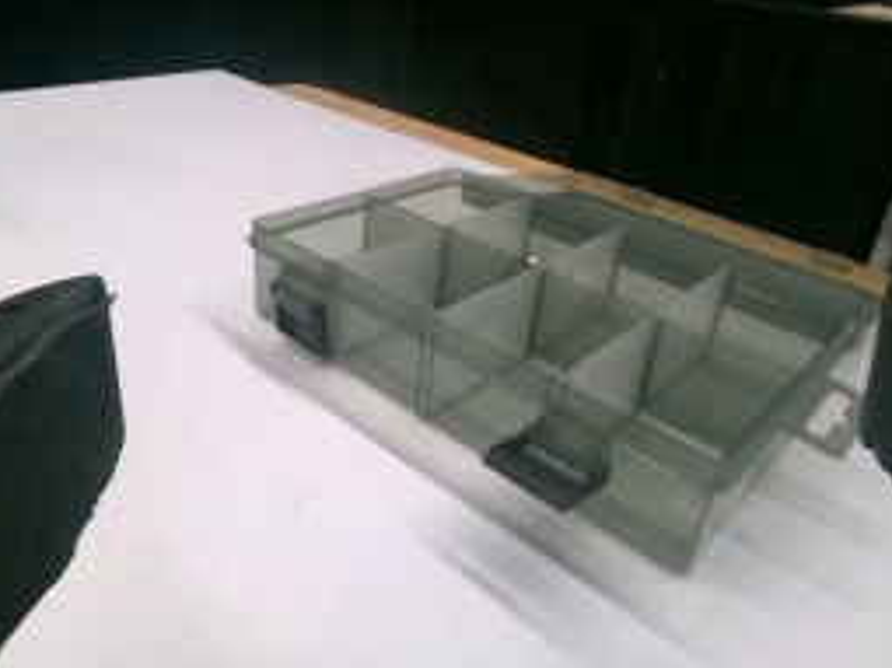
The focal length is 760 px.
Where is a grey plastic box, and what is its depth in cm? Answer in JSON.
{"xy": [613, 347], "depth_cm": 23.9}
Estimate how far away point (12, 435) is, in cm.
6.6
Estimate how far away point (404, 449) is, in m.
0.250
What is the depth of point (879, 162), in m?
1.724
